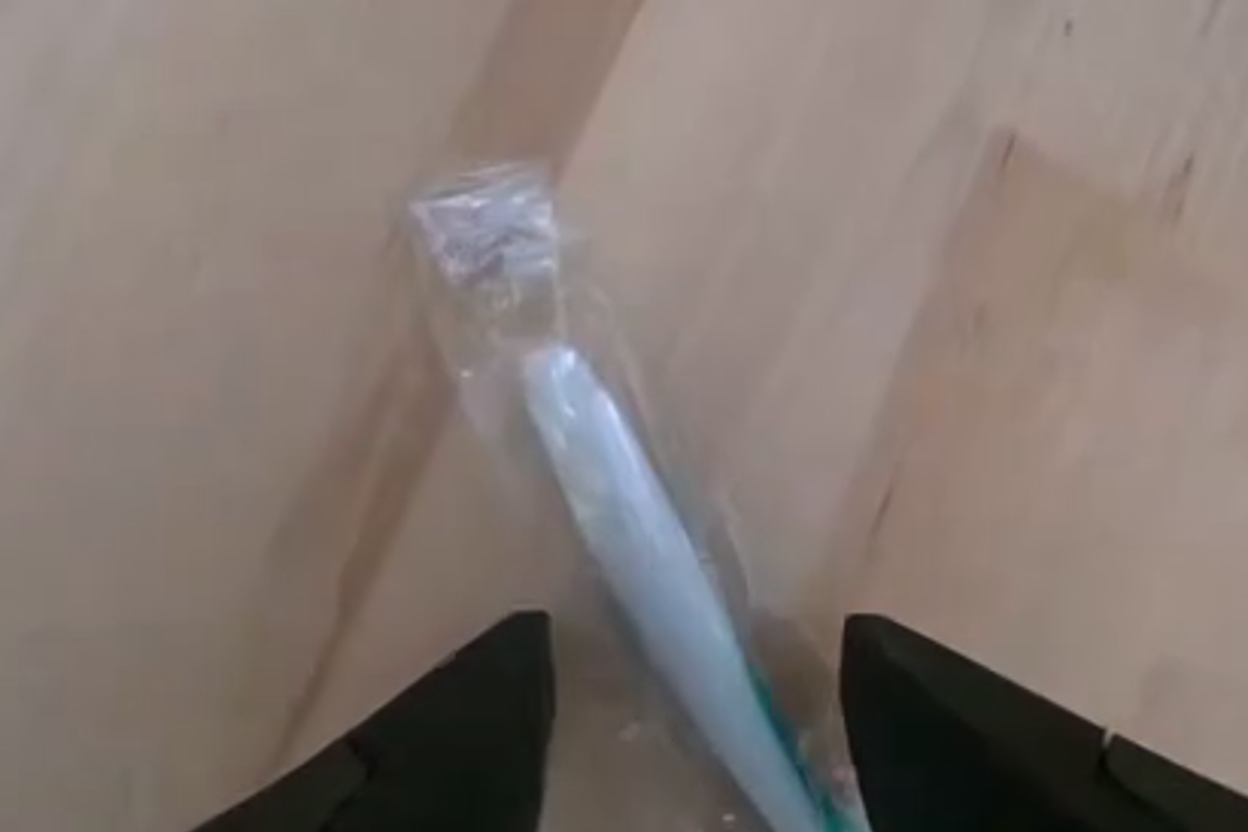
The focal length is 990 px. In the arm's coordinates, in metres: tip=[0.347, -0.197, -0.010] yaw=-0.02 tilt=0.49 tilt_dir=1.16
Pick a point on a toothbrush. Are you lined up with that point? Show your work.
Toothbrush: pixel (627, 535)
Spot straight below the gripper: (700, 666)
Gap right in the picture: about -0.010 m
Gap up in the picture: about 0.014 m
Picture right, in the arm's axes = (cos(yaw), sin(yaw)) = (cos(-0.02), sin(-0.02)) = (1.000, -0.020)
Picture up, in the arm's axes = (-sin(yaw), cos(yaw)) = (0.020, 1.000)
Move = gap right * picture right + gap up * picture up = -0.010 * (1.000, -0.020) + 0.014 * (0.020, 1.000) = (-0.010, 0.014) m
New position = tip + move = (0.347, -0.197) + (-0.010, 0.014) = (0.337, -0.183) m
Distance to move = sqrt((-0.010)^2 + 0.014^2) = 0.017 m
Lined up (within 0.02 m)? 0.017 < 0.02, so yes
